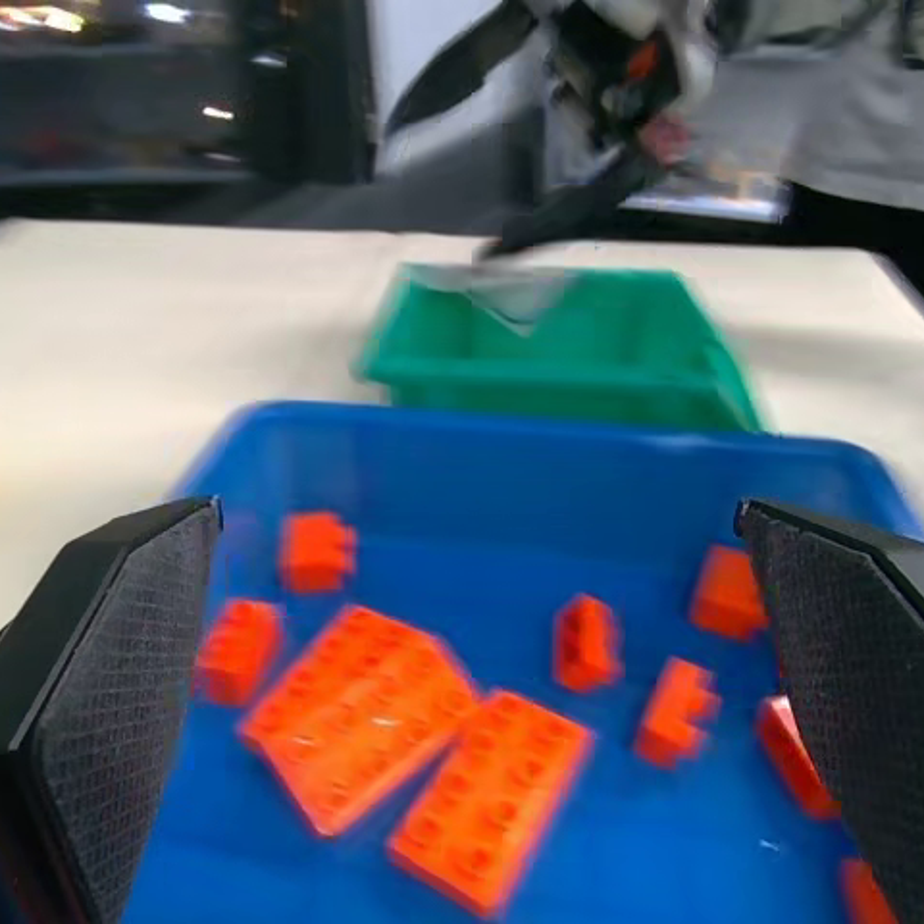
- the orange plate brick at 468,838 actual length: 6 cm
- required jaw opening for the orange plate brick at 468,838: 3 cm
